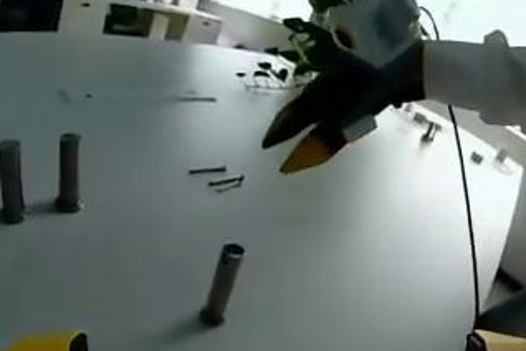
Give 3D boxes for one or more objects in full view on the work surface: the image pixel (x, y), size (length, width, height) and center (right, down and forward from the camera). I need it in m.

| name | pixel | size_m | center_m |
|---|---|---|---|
| dark metal cylinder | [230, 257] | [0.014, 0.011, 0.062] | [-0.027, 0.071, 0.213] |

